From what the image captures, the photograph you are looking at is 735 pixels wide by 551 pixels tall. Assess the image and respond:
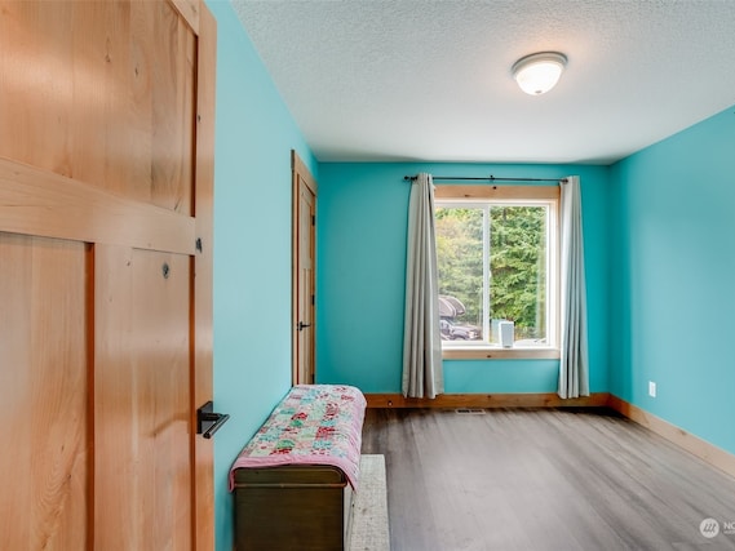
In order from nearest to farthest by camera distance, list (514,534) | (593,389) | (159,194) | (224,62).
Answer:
(159,194) → (224,62) → (514,534) → (593,389)

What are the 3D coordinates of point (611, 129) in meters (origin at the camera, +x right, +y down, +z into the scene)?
(1.94, -1.16, 2.93)

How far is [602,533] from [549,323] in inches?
92.1

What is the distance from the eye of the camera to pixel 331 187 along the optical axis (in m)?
3.92

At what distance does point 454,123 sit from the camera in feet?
9.39

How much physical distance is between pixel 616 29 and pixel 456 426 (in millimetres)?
3014

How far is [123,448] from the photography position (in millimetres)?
682

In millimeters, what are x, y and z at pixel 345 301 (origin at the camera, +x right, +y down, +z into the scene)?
(-219, 267, 3922)

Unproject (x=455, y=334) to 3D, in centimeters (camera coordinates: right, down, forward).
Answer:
(94, 64, 402)

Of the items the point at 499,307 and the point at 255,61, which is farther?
the point at 499,307

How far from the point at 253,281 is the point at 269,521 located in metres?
1.06

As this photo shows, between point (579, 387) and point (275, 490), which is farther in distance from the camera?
point (579, 387)

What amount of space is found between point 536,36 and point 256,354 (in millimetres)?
2071

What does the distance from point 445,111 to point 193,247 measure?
2.26 m

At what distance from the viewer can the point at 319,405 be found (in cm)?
237

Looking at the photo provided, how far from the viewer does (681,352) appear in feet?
9.60

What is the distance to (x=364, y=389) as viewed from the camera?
3.88 meters

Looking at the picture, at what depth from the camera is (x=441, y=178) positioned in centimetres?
390

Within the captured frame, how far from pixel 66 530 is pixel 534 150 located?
385 cm

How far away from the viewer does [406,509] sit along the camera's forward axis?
2162 mm

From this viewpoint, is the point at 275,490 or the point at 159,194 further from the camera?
the point at 275,490

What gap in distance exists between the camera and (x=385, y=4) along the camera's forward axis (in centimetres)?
162

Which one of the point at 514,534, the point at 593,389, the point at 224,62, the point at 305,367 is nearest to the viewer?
the point at 224,62
